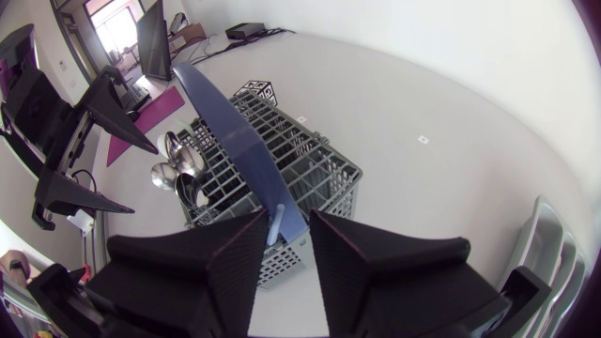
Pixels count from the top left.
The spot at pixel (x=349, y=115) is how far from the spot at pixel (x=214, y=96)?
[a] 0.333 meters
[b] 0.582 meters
a
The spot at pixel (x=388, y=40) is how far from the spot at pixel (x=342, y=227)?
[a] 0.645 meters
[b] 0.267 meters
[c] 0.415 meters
a
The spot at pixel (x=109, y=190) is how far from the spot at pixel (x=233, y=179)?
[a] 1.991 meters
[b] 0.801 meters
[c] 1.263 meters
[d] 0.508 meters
d
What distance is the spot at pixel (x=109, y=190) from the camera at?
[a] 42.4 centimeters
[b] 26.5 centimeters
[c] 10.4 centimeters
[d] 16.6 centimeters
a
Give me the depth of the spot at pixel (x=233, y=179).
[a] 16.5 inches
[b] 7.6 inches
b
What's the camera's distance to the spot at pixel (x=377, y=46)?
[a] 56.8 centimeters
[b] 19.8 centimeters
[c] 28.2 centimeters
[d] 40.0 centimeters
a
